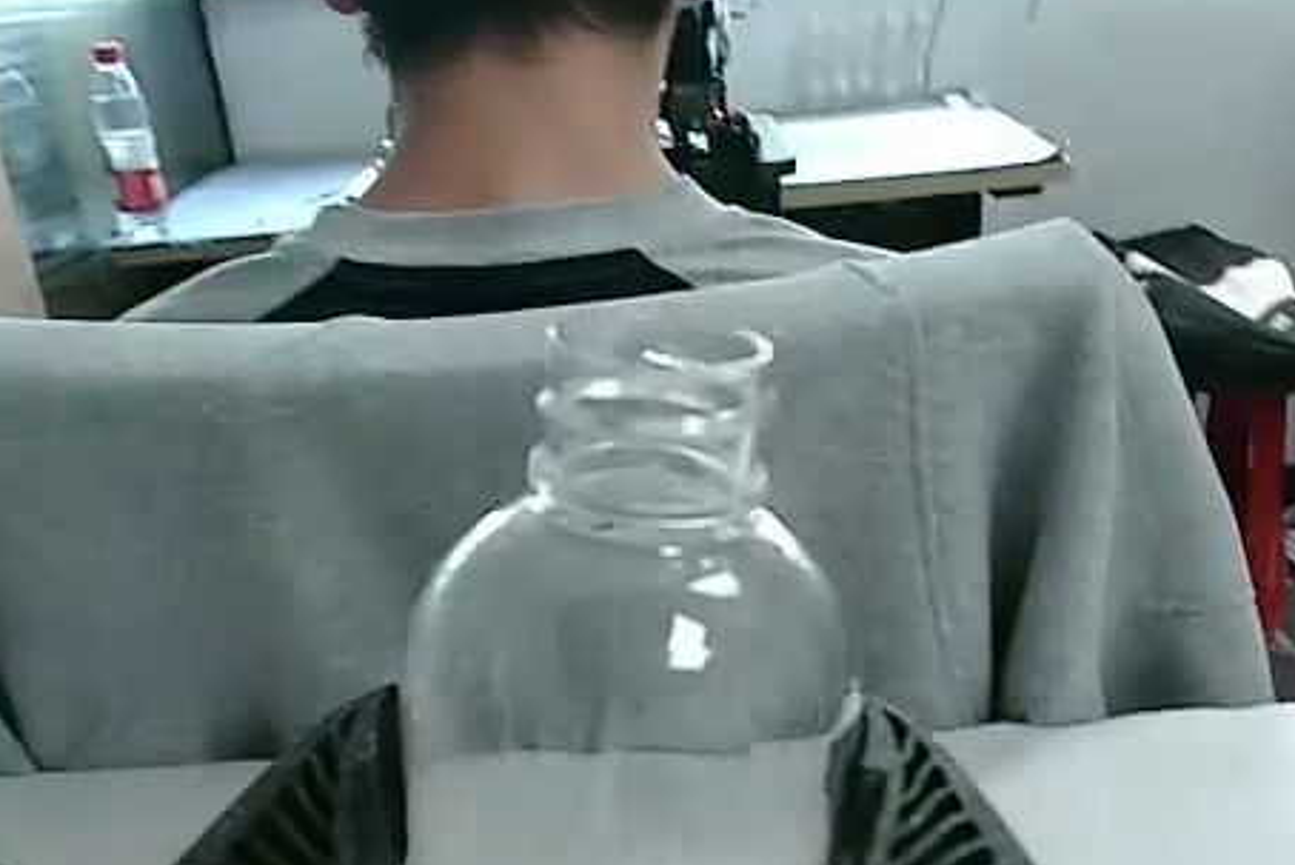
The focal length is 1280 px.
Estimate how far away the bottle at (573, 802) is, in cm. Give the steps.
True size: about 4.2 cm
Opposite edges: (412, 799), (825, 808)
Size in the image = sqrt((825 - 412)^2 + (808 - 799)^2) = 413 px
Depth = focal length * true size / size in the image = 1280 * 4.2 / 413 = 13.0 cm
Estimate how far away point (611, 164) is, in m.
0.532
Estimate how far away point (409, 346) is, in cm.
44.3
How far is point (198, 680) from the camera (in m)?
0.492
